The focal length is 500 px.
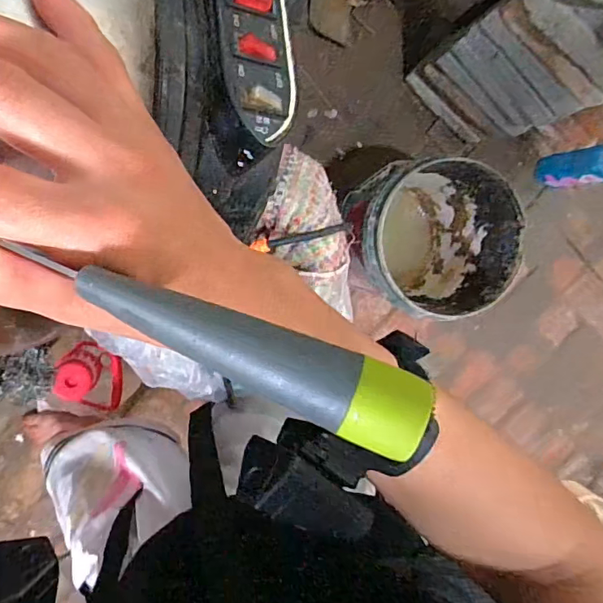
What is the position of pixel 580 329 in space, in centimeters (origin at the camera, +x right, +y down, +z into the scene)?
(71.3, 6.7, 141.1)

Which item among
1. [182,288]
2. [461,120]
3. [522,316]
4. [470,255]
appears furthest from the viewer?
[522,316]

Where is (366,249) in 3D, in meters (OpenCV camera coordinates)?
(0.118, -0.100, 0.965)

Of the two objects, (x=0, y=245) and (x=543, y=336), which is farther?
(x=543, y=336)

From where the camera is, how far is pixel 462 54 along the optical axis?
3.460 feet

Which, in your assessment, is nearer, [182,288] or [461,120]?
[182,288]

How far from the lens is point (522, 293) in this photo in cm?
139.3

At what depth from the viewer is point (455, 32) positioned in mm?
1128

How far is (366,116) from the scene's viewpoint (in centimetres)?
125.5

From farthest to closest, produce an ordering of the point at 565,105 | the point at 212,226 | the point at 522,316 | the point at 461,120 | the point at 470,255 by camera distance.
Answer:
1. the point at 522,316
2. the point at 461,120
3. the point at 470,255
4. the point at 565,105
5. the point at 212,226

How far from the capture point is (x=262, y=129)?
25.7 cm

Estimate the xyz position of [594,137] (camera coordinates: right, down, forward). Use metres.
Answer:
(0.664, -0.381, 1.228)

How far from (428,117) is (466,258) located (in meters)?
0.391

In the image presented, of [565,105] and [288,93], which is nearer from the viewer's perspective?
[288,93]

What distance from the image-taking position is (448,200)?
1.131m

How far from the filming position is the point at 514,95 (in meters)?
1.010

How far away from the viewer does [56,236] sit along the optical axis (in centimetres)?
13.2

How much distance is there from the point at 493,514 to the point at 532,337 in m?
1.303

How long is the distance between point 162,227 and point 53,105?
48 mm

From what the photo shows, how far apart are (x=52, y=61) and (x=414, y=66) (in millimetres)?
1243

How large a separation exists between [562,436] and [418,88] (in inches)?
40.65

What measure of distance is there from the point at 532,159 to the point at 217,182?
129.6 centimetres

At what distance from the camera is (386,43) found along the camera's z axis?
1.214 metres
